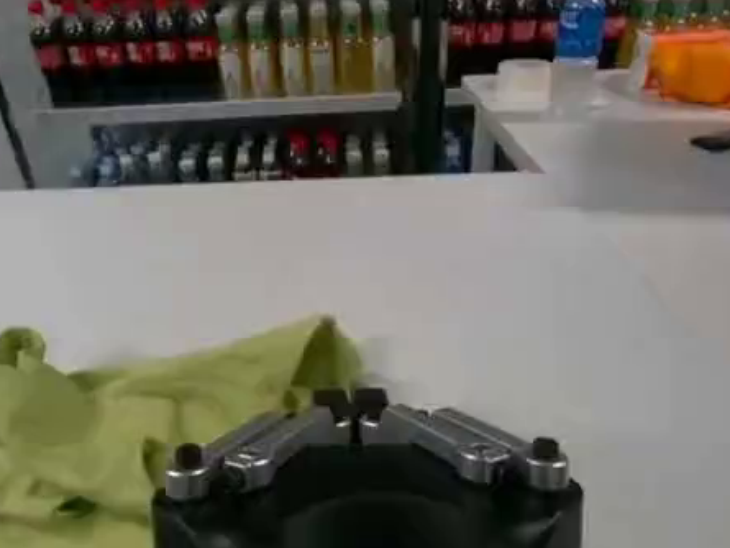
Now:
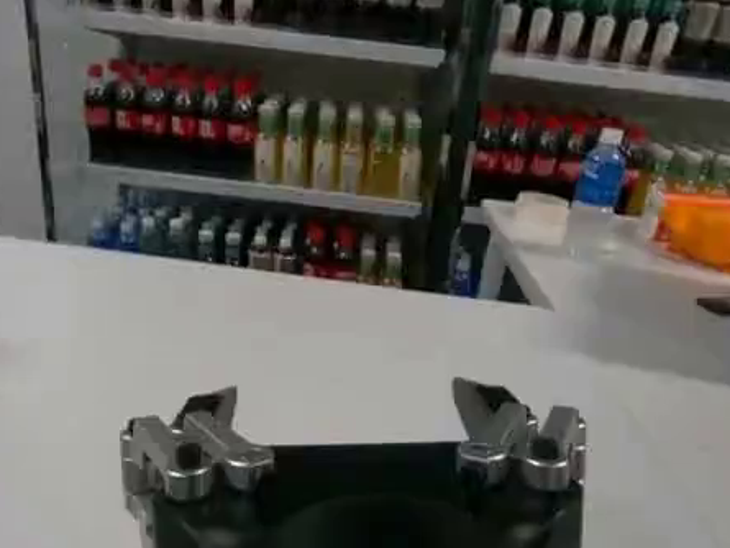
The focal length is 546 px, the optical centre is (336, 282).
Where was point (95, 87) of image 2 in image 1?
[40, 25]
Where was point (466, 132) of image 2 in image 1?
[436, 8]
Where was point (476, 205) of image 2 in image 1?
[457, 85]
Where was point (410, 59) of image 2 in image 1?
out of view
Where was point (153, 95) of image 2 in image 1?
[102, 24]
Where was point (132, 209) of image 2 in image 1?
[108, 150]
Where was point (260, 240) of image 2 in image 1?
[242, 160]
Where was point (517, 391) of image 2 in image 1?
[512, 255]
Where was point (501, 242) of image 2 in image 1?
[486, 117]
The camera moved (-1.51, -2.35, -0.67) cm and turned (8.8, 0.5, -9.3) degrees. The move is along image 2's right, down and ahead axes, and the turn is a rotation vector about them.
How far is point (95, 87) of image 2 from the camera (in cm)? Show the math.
In image 1: (40, 25)
Lens distortion: small
With the camera's turn undone = (40, 25) rotated by (-8.8, -0.5, 9.3) degrees = (89, 79)
Parallax in y = 79 - 87 = -8 px, too small to triangulate
Depth by eye ~ 133.3 cm
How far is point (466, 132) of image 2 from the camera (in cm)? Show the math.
In image 1: (436, 8)
Lens distortion: small
With the camera's turn undone = (436, 8) rotated by (-8.8, -0.5, 9.3) degrees = (459, 124)
Parallax in y = 124 - 132 = -8 px, too small to triangulate
Depth by eye ~ 119.6 cm
